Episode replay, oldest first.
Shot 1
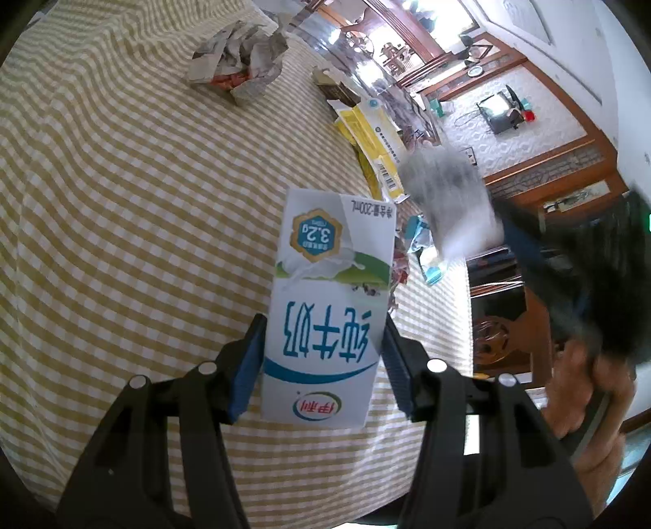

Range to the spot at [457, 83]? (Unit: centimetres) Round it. Close to 294 centimeters.
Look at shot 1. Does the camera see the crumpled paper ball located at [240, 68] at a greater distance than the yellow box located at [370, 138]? no
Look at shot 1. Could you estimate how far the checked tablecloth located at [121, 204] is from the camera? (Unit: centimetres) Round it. Roughly 10 centimeters.
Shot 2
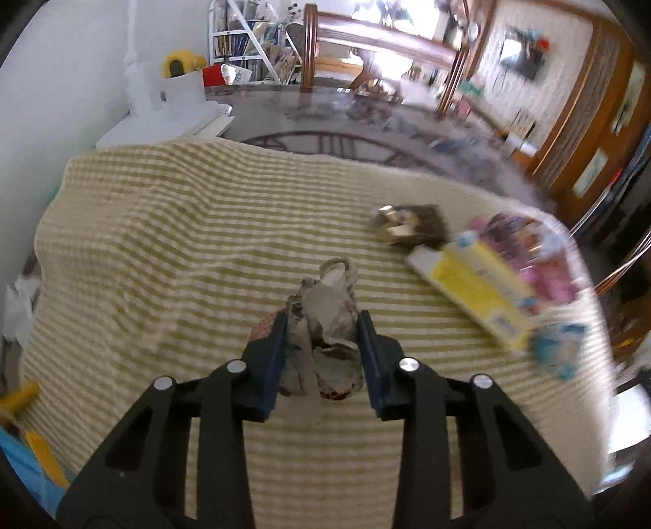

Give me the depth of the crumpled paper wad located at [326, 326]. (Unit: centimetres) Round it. Close to 11 centimeters.
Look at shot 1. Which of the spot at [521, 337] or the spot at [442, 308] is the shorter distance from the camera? The spot at [442, 308] is closer.
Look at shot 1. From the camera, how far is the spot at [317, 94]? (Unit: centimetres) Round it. I'd estimate 25 centimeters.
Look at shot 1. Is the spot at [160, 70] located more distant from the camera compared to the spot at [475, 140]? no
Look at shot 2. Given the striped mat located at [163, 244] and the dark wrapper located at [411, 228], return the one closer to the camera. It looks like the striped mat is nearer.
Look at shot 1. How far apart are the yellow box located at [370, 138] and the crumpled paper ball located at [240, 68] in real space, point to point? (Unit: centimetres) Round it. It comes to 15 centimeters.
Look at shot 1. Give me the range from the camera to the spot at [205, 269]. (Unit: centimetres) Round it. 12 centimeters or so.
